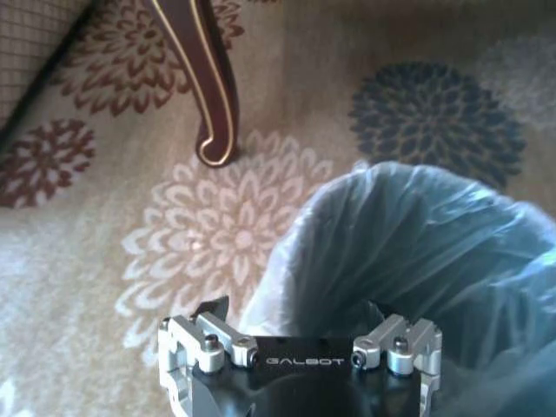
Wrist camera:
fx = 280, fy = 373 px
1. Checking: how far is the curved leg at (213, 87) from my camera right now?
About 51.5 centimeters
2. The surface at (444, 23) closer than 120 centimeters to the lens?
Yes
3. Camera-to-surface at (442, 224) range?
About 25.5 centimeters
